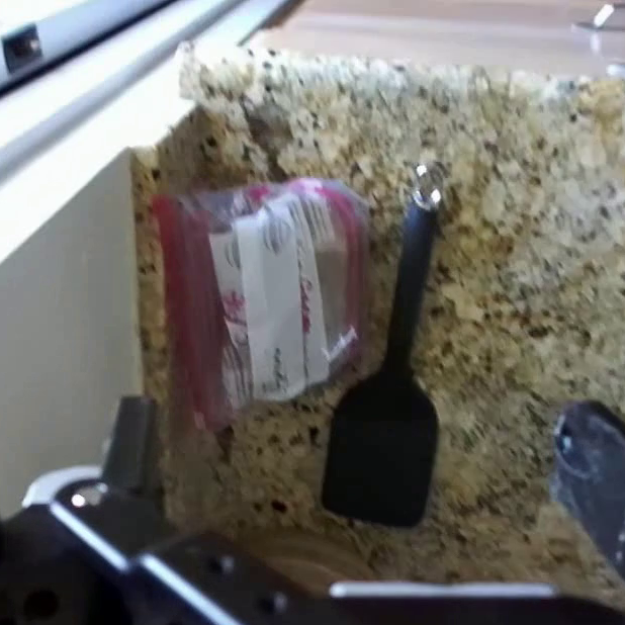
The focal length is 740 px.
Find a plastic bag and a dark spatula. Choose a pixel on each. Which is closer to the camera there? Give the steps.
Plastic bag: pixel (264, 241), depth ≈ 52.8 cm
Dark spatula: pixel (381, 453), depth ≈ 68.6 cm
Compare the depths: 52.8 < 68.6
Answer: plastic bag
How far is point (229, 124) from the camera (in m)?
0.571
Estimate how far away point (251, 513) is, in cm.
79.0
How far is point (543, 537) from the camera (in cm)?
70.7
